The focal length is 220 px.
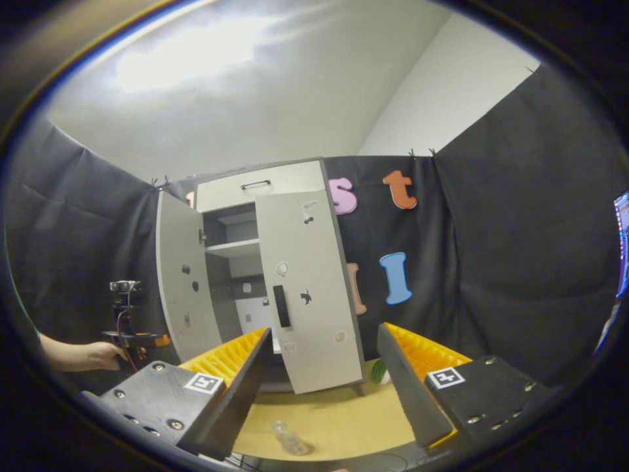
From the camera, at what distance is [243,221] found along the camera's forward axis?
102.4cm

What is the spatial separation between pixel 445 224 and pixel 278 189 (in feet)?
3.460

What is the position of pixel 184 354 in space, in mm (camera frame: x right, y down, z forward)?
(-375, 379, 427)

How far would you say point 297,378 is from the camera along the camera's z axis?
577 mm

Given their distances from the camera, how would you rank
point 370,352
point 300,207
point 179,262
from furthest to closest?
point 370,352 > point 300,207 > point 179,262

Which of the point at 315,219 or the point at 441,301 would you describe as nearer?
the point at 315,219

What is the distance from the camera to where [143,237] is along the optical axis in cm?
94.5

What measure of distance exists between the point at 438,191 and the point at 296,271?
3.814ft

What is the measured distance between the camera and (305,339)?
619 mm

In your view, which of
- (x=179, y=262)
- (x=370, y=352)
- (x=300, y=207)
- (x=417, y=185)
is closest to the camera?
(x=179, y=262)

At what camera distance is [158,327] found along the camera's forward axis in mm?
864

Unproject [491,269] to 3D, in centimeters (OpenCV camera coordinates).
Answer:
(96.1, 20.1, 83.8)

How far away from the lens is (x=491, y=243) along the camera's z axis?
33.25 inches

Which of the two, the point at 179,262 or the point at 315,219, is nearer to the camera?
the point at 179,262

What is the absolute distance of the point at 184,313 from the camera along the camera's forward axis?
0.520 metres

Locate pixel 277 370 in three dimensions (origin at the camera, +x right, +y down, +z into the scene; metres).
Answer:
(-0.180, 0.713, 0.793)

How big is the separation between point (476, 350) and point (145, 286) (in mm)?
2037

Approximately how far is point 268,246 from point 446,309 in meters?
1.155

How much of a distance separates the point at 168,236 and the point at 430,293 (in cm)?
131.5

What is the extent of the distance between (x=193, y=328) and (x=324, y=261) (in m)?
0.507

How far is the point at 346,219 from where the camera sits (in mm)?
1176

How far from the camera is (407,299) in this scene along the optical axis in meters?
1.077
